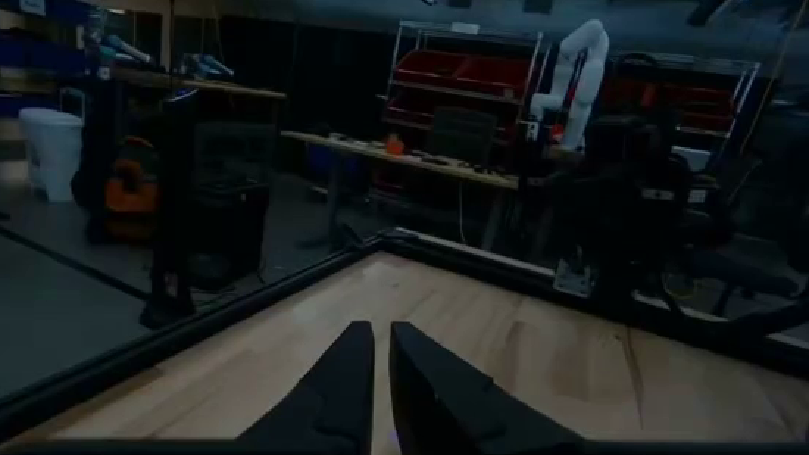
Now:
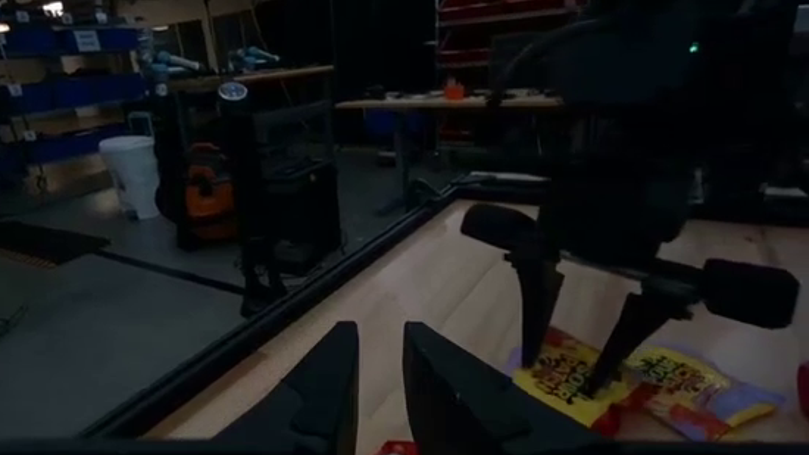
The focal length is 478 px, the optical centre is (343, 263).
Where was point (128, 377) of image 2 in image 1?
out of view
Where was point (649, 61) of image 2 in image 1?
moved
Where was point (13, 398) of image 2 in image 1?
out of view
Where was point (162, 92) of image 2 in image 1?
[104, 75]
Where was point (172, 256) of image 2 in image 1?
[76, 247]
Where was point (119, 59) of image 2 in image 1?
[64, 30]
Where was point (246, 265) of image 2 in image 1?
[155, 271]
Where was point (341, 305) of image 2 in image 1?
[250, 333]
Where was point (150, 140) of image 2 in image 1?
[80, 121]
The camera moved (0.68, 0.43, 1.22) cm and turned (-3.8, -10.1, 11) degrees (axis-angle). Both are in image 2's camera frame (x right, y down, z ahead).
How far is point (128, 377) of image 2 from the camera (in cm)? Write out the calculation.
In image 1: out of view, so can't triangulate
Estimated depth ≈ 187.7 cm
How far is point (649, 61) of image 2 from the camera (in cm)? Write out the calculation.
In image 1: it moved, so can't triangulate
Estimated depth ≈ 22.2 cm
